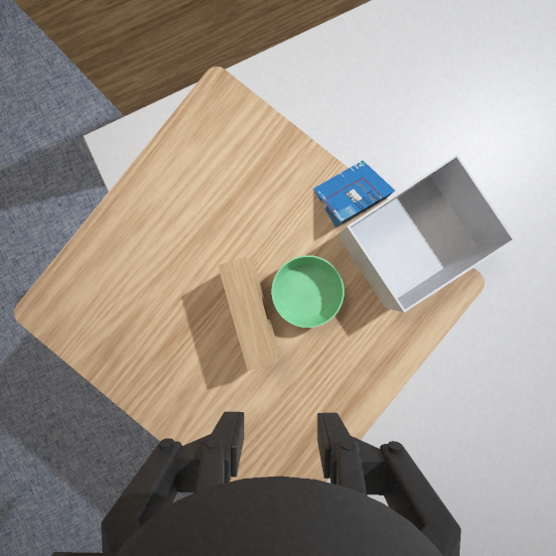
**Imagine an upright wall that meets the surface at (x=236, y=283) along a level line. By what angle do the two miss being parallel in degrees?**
About 90°

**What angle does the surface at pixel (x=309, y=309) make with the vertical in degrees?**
About 90°

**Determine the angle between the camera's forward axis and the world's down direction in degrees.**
About 1°

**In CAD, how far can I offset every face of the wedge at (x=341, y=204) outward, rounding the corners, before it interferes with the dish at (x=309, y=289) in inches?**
About 1.8 inches

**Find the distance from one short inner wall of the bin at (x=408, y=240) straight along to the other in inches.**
About 5.4 inches

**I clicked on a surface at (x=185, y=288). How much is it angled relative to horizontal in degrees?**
About 0°

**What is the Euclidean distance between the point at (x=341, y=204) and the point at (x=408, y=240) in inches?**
About 4.0 inches

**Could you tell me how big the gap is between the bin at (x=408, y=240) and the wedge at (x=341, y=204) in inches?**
About 0.2 inches

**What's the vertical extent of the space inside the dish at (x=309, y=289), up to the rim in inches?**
About 1.1 inches

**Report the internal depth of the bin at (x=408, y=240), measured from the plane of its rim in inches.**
About 2.5 inches

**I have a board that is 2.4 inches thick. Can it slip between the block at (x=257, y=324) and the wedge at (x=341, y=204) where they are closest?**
Yes

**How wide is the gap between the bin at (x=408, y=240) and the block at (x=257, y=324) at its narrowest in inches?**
About 4.4 inches

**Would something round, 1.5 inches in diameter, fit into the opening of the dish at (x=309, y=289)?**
Yes

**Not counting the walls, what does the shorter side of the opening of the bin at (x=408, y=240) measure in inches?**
About 4.2 inches

